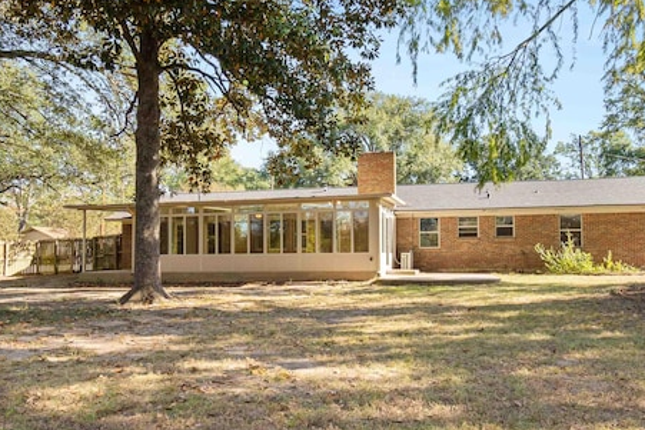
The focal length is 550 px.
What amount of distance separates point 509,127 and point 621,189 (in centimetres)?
1158

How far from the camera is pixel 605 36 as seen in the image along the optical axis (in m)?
13.3

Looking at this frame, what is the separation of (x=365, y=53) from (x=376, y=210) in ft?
26.9

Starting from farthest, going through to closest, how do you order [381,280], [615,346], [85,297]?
[381,280] > [85,297] > [615,346]

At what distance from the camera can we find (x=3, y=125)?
638 inches

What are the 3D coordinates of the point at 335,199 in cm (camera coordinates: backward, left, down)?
(-1809, -42, -51)

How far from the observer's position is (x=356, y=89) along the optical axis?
10.9m

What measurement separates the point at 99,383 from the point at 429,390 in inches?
113

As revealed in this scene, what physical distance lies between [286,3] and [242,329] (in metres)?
5.05

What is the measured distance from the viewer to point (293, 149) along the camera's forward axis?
12192mm

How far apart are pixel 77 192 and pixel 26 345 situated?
546 inches

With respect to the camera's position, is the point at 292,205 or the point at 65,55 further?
the point at 292,205

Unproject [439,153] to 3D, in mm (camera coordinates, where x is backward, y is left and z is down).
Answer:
(-37479, -7937, -4163)

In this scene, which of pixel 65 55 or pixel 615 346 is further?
pixel 65 55

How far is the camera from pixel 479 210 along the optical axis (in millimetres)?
21070

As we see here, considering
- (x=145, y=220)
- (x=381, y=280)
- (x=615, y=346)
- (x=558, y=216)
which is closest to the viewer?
(x=615, y=346)

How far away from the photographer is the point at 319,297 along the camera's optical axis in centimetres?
1281

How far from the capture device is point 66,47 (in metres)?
12.3

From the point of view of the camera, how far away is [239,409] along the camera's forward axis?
13.4 feet

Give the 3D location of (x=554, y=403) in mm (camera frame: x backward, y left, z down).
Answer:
(-4055, -1698, 1383)

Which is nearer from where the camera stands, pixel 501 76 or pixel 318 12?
pixel 318 12

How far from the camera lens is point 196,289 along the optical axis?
1584 centimetres

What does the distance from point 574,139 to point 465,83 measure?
3877 centimetres
